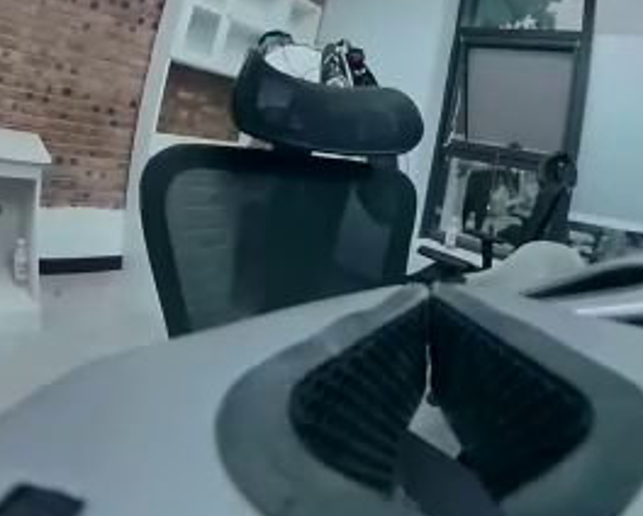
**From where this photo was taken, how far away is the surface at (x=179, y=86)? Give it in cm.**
203.9

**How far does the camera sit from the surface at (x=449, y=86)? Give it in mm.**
2189

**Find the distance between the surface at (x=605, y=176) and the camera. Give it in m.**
1.722

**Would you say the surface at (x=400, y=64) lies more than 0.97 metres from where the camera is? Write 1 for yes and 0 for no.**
1

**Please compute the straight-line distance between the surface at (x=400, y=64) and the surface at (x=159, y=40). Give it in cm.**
149.6

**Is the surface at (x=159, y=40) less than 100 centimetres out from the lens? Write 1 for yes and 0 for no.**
0

